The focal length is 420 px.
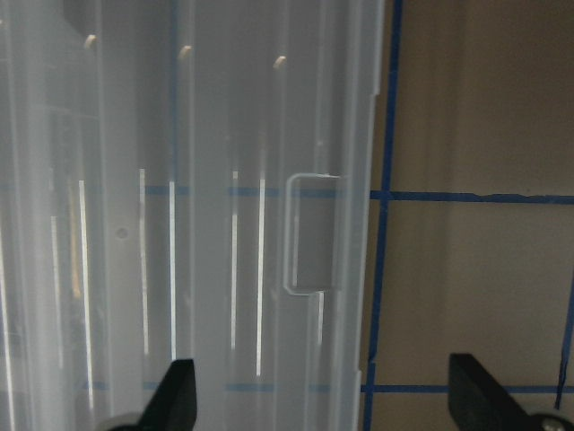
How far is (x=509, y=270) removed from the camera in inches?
19.19

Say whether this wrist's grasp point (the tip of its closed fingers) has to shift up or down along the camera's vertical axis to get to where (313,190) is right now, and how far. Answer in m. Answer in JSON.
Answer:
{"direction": "up", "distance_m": 0.085}

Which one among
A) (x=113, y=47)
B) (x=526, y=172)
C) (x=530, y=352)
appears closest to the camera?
(x=113, y=47)

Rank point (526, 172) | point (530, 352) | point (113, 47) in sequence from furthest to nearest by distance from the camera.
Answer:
point (530, 352) > point (526, 172) > point (113, 47)

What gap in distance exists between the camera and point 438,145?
0.463 m

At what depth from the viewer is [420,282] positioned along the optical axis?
0.488 metres

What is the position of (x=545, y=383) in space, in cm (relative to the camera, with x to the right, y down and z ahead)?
(31.7, 20.8, 51.1)

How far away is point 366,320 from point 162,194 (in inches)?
10.88

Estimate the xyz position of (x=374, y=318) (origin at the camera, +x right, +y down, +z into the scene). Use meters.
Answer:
(0.101, 0.122, 0.494)

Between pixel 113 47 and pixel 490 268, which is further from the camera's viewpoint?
pixel 490 268

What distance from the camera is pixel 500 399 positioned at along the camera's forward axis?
11.4cm

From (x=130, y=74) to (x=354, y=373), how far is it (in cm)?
37.1

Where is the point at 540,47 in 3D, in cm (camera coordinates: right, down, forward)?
(27.1, -18.2, 44.8)

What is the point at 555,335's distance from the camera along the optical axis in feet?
1.644

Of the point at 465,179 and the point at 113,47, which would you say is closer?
the point at 113,47

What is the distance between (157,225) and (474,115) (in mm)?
373

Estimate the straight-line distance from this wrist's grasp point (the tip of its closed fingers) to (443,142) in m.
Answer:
0.369

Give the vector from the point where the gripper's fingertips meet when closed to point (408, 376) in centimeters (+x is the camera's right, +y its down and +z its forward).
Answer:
(13.4, 13.8, 34.7)

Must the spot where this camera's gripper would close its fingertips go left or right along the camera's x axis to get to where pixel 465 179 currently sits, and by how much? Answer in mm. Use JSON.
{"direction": "right", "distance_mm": 186}

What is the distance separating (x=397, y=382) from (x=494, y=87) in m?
0.358

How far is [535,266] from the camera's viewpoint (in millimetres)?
487

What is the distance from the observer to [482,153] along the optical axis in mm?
465

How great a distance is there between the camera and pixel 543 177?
47.1 centimetres

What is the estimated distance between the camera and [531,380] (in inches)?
20.08

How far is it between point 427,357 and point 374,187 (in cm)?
21.8

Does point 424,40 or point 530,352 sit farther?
point 530,352

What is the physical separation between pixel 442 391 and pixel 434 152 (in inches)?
11.42
